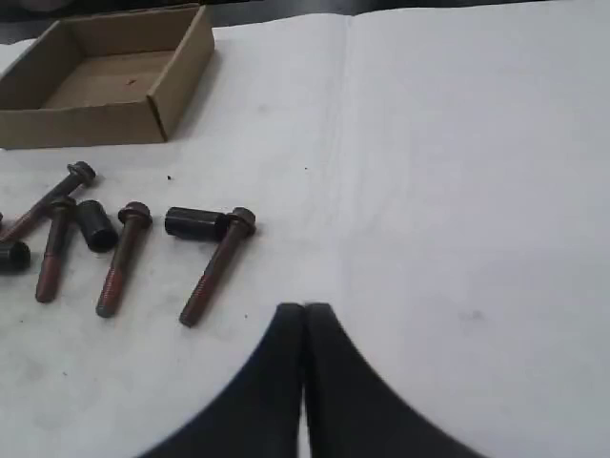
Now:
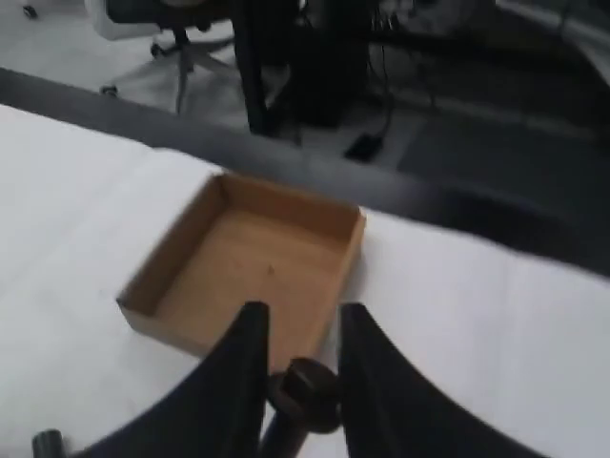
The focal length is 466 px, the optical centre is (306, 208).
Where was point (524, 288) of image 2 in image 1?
[360, 33]
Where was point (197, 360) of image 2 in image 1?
[70, 152]
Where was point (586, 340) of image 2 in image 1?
[415, 48]
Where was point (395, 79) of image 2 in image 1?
hidden
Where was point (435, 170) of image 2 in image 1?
hidden
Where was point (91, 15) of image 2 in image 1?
out of view
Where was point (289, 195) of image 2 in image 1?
[131, 15]
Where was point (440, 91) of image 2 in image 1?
hidden
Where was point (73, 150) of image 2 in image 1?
out of view
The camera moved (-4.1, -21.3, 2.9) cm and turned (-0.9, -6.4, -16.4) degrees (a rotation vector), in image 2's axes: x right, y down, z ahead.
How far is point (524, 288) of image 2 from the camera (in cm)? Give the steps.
Same point in image 1: (360, 33)
Lens distortion: small
With the camera's turn undone = (360, 33) rotated by (0.9, 6.4, 16.4) degrees = (464, 51)
Shift in y = 51 − 288 = -237 px
Pixels from centre = 51 − 208 = -157 px
Depth = (focal length × move down − pixels from centre × move ahead) ÷ shift = (466 × (-21.3) − (-157) × 2.9) ÷ (-237) = (-9925.8 − (-455.3)) ÷ (-237) = -9470.5 ÷ (-237) = 40.0 cm
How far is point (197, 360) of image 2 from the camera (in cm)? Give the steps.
Same point in image 1: (70, 152)
Lens distortion: small
With the camera's turn undone = (70, 152) rotated by (0.9, 6.4, 16.4) degrees = (156, 93)
Shift in y = 93 − 360 = -267 px
Pixels from centre = 93 − 208 = -115 px
Depth = (focal length × move down − pixels from centre × move ahead) ÷ shift = (466 × (-21.3) − (-115) × 2.9) ÷ (-267) = (-9925.8 − (-333.5)) ÷ (-267) = -9592.3 ÷ (-267) = 35.9 cm
